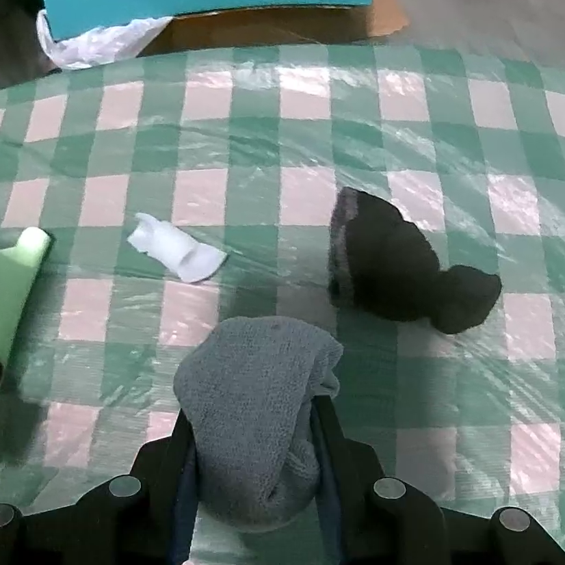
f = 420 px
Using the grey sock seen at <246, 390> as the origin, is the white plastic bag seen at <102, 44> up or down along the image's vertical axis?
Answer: Up
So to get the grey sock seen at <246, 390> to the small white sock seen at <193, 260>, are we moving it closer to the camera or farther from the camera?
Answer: Farther
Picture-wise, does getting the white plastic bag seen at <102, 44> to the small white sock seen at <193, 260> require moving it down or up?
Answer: Down
